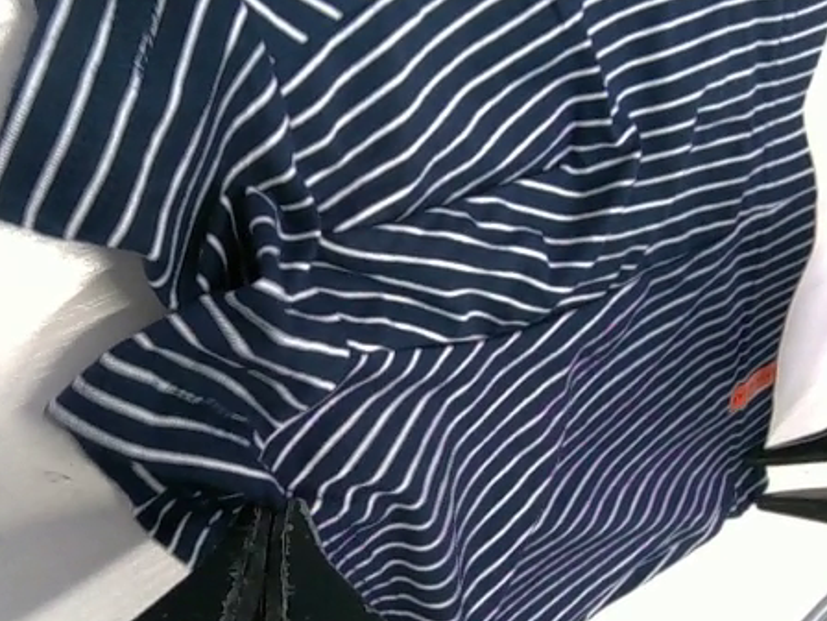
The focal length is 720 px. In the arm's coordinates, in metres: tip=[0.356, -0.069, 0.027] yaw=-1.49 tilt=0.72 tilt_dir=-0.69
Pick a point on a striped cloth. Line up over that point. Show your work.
Striped cloth: pixel (464, 202)
Spot straight below the gripper: (256, 488)
Error right in the picture ≈ 0.057 m
Error up in the picture ≈ 0.058 m
Picture right, in the arm's axes = (cos(yaw), sin(yaw)) = (cos(-1.49), sin(-1.49)) = (0.081, -0.997)
Picture up, in the arm's axes = (-sin(yaw), cos(yaw)) = (0.997, 0.081)
Move = error right · picture right + error up · picture up = 0.057 · (0.081, -0.997) + 0.058 · (0.997, 0.081) = (0.062, -0.052) m
New position = tip + move = (0.356, -0.069) + (0.062, -0.052) = (0.418, -0.121) m
Length of the move = √(0.062² + (-0.052)²) = 0.081 m
Lined up before moving (within 0.02 m)? 0.081 ≥ 0.02, so no
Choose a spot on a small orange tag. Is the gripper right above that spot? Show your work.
Small orange tag: pixel (763, 377)
Spot straight below the gripper: (256, 488)
Error right in the picture ≈ 0.224 m
Error up in the picture ≈ -0.016 m, ignoring height (the point only appears above the landing spot because of the viewpoint)
Picture right, in the arm's axes = (cos(yaw), sin(yaw)) = (cos(-1.49), sin(-1.49)) = (0.081, -0.997)
Picture up, in the arm's axes = (-sin(yaw), cos(yaw)) = (0.997, 0.081)
Move = error right · picture right + error up · picture up = 0.224 · (0.081, -0.997) + (-0.016) · (0.997, 0.081) = (0.002, -0.225) m
New position = tip + move = (0.356, -0.069) + (0.002, -0.225) = (0.358, -0.294) m
Length of the move = √(0.002² + (-0.225)²) = 0.225 m
Lined up (within 0.02 m)? 0.225 ≥ 0.02, so no
